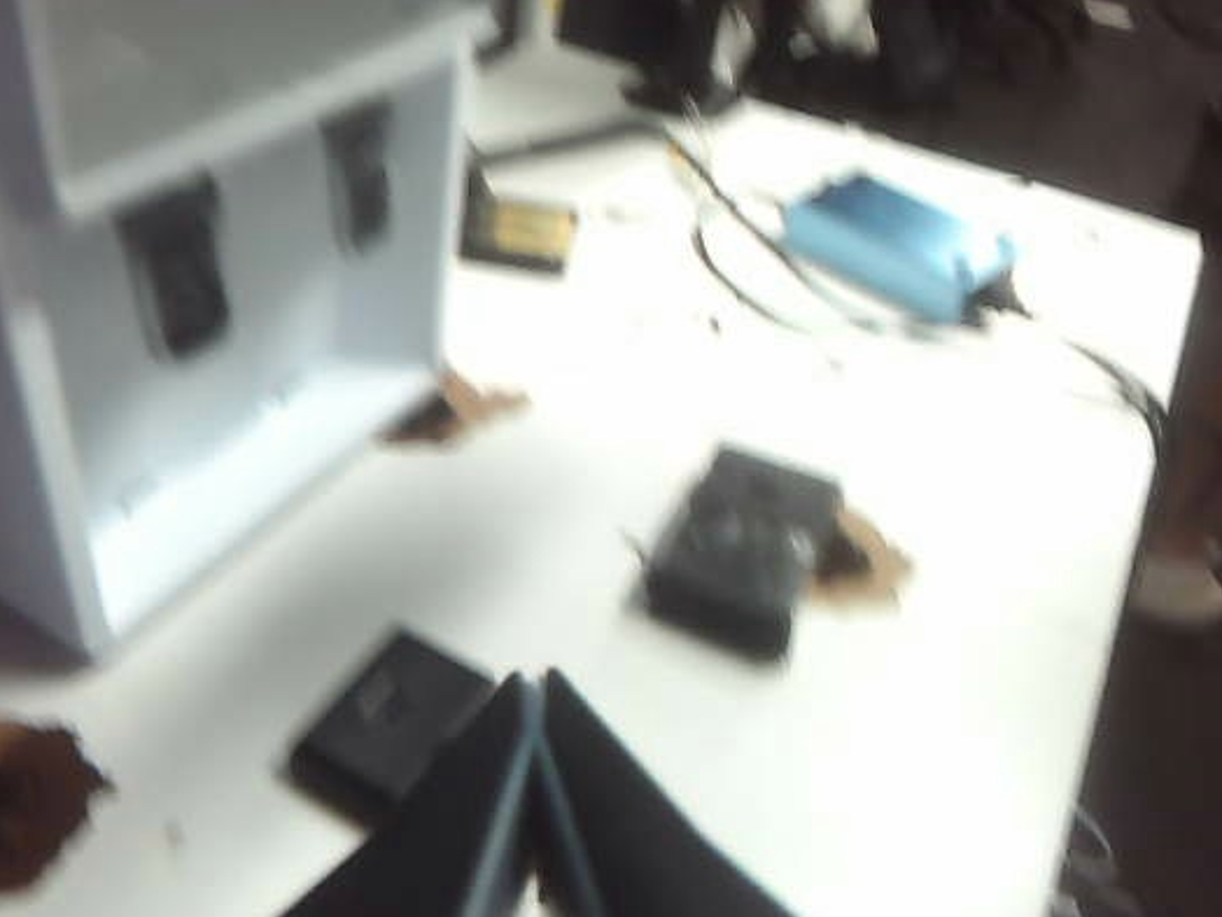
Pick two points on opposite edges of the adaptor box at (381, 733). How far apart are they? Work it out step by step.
True size ≈ 7.1 cm
Endpoints: (325, 802), (446, 654)
Size in the image = √((446 - 325)² + (802 - 654)²) = 191 px
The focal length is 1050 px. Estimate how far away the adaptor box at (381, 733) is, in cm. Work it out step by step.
Distance from the camera = focal length · true size / size in the image = 1050 · 7.1 / 191 = 39.0 cm
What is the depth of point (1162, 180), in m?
2.507
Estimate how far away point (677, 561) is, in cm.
47.9
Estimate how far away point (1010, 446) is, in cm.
61.2
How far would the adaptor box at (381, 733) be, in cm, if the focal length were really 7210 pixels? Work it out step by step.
Distance from the camera = focal length · true size / size in the image = 7210 · 7.1 / 191 = 268.0 cm
